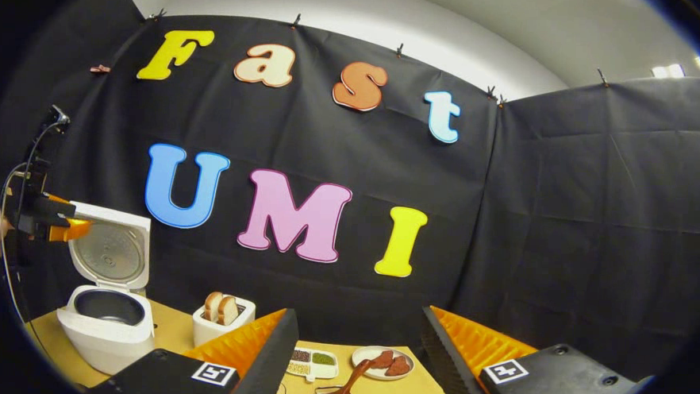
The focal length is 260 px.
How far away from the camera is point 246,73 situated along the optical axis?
2.736 ft

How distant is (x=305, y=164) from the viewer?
87.7cm

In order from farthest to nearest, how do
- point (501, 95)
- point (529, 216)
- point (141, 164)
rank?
1. point (501, 95)
2. point (529, 216)
3. point (141, 164)

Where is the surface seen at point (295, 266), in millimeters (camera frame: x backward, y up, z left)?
(-849, -275, 191)

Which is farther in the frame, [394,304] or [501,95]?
[501,95]

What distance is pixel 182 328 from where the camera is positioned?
22.62 inches

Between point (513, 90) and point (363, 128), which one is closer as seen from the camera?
point (363, 128)

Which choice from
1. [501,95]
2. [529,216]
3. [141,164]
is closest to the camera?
[141,164]

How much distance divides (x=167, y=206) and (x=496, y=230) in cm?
128.7

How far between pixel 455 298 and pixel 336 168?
30.95 inches

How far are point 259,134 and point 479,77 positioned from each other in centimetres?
137.8

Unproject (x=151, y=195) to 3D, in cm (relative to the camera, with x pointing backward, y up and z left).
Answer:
(-72.1, 0.5, 73.0)

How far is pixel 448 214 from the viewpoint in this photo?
99.4 cm

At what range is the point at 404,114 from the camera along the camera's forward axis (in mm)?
1001

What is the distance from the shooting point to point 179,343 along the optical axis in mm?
489

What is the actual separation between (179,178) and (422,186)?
924 mm

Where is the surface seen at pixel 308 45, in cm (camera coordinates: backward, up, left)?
(-92.9, 75.7, 19.0)

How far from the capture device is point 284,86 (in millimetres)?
880

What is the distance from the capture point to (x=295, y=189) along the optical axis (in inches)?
34.08

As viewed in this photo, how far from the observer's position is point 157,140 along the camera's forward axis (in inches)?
28.97

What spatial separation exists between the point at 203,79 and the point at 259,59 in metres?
0.247

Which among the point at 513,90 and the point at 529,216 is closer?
the point at 529,216

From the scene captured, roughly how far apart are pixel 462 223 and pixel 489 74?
1.211 m
